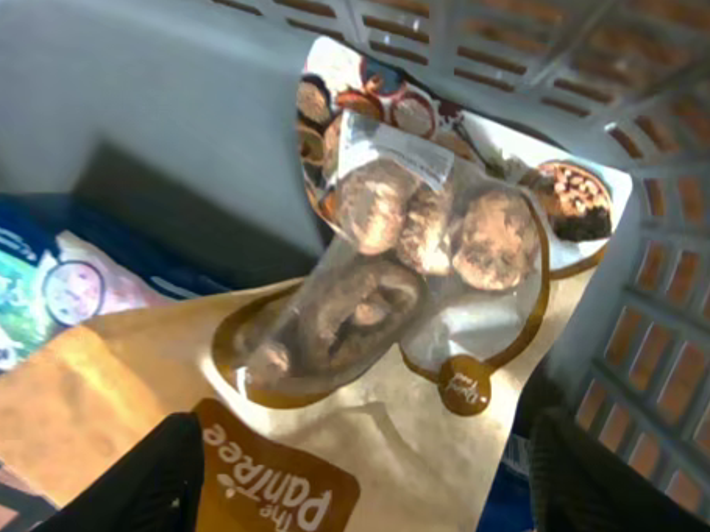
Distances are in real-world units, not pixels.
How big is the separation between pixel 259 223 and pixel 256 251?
0.045 feet

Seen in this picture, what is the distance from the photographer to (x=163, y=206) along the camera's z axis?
0.834 feet

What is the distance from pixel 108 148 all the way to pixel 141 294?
89 millimetres

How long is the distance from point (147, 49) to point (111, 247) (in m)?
0.098

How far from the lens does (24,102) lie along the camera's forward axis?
253 millimetres

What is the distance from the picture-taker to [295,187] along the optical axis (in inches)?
9.59

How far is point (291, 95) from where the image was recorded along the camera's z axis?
236 mm

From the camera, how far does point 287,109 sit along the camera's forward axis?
23.7cm

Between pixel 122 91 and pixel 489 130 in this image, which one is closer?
pixel 489 130

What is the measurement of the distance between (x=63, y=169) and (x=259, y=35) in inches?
4.76

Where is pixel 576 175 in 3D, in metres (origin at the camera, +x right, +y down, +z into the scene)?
(0.094, -0.038, 0.211)

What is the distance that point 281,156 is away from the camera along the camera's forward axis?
0.243 meters

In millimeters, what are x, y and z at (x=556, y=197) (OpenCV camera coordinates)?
(86, -29, 212)

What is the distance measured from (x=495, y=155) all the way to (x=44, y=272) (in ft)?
0.641

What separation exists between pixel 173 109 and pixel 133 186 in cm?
4.3

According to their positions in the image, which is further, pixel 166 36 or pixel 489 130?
pixel 166 36

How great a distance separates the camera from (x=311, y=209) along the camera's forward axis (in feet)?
0.798

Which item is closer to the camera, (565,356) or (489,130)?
(489,130)

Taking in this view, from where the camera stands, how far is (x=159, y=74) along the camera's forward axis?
246mm

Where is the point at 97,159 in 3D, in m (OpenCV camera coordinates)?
(-0.128, -0.053, 0.256)

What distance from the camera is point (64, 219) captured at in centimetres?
22.4
